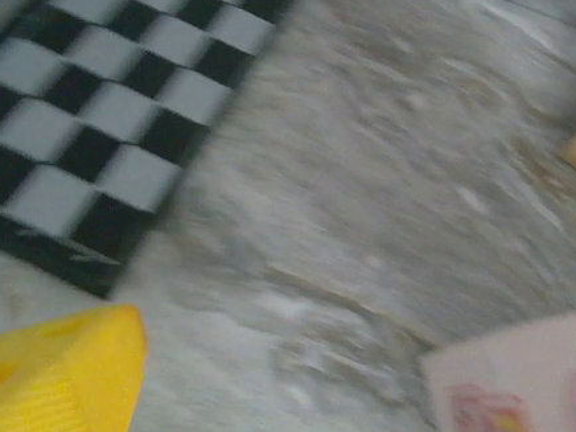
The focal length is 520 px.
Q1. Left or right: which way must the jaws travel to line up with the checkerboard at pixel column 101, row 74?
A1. left

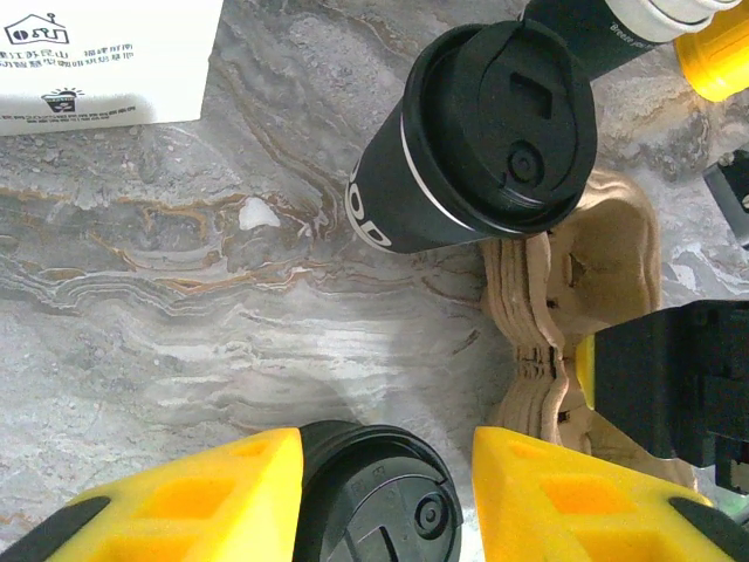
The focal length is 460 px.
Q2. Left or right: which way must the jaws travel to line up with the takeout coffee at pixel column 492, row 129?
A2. right

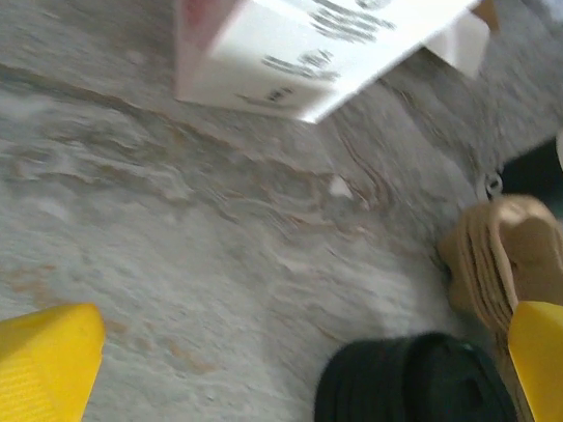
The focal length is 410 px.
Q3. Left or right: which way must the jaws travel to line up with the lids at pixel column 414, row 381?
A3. right

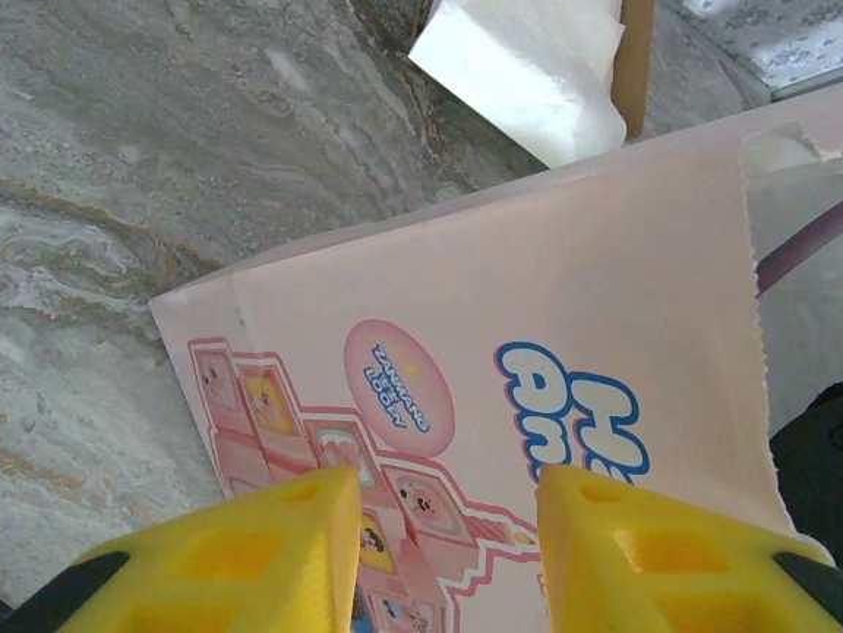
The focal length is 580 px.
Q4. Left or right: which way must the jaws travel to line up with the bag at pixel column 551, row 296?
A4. right

